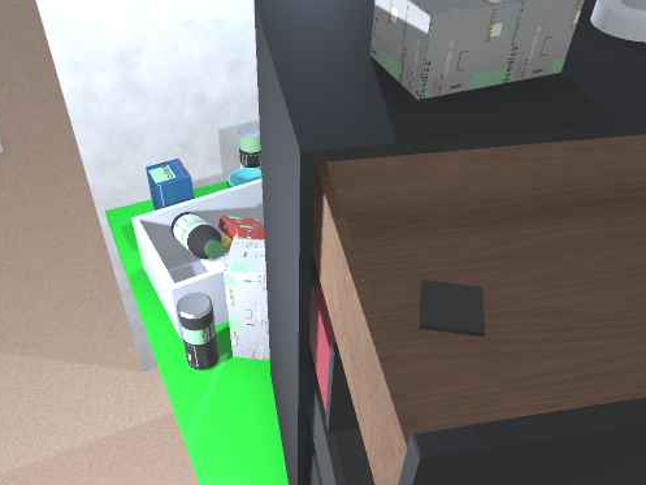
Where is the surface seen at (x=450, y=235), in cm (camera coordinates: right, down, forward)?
(10.5, -0.5, 50.6)

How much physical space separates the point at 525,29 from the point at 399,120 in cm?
11.6

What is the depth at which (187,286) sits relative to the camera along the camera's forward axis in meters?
0.952

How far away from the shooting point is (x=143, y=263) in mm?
1121

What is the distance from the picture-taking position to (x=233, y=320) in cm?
93.1

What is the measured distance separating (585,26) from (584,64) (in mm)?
80

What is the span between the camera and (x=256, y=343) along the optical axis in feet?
3.161

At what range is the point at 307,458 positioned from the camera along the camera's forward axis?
69.8 cm

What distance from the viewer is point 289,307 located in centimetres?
56.0

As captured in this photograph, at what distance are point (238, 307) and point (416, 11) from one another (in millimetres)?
587

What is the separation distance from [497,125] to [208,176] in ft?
4.247

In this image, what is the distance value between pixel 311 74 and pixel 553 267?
0.241 metres

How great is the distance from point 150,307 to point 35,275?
1.496 m

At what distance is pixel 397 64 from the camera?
0.458 m

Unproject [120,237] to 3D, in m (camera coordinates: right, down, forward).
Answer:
(-0.406, -0.010, 1.205)

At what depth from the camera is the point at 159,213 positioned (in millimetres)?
1078

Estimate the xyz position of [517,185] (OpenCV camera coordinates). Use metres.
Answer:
(0.165, -0.048, 0.518)

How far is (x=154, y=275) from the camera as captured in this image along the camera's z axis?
105.0cm
